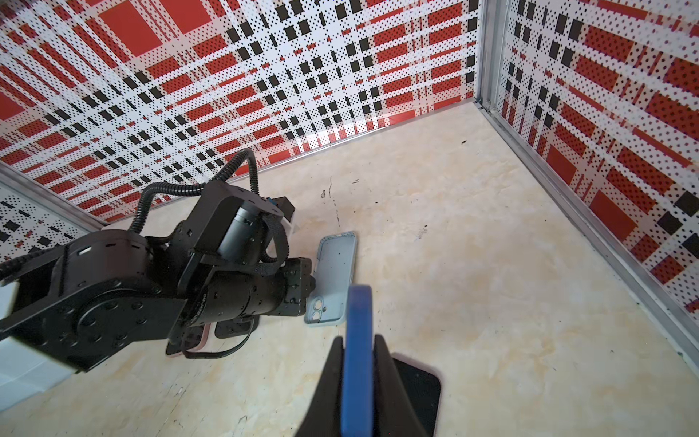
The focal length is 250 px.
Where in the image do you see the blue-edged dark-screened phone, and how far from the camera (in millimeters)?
(419, 386), 277 millimeters

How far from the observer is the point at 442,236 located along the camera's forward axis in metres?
0.390

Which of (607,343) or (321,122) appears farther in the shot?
(321,122)

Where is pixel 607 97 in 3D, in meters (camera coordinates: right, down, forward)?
(0.330, -0.142, 0.318)

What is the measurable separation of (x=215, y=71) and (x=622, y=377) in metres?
0.782

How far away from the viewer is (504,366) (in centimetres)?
27.3

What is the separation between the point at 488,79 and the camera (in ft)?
1.830

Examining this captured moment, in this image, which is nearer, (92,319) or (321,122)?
(92,319)

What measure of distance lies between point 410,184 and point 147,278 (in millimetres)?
407

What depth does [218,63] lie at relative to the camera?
1.732 feet

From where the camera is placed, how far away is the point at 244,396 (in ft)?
1.105

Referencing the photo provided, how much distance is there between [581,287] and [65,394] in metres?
0.819

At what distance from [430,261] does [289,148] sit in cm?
50.8

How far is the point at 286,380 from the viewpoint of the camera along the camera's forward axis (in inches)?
13.14

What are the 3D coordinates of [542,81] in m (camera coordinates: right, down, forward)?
(0.326, -0.213, 0.423)

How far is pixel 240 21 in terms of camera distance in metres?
0.480

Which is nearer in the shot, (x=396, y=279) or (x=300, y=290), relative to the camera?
(x=300, y=290)

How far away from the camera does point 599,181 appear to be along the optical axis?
36.1 centimetres
